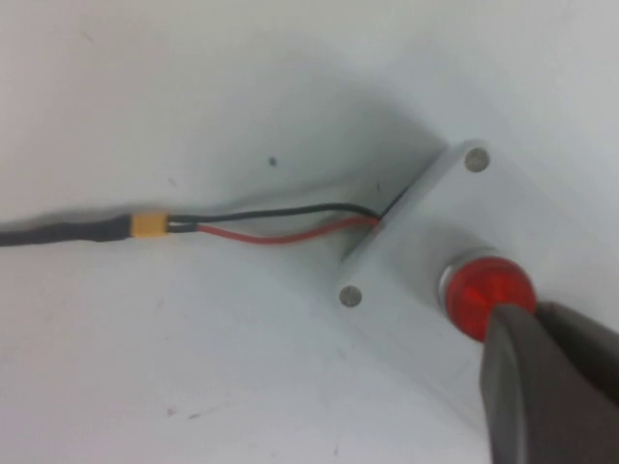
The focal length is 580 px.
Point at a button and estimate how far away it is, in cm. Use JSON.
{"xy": [481, 286], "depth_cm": 17.4}
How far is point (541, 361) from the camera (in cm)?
7.7
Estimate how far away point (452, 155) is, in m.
0.195
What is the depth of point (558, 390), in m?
0.061
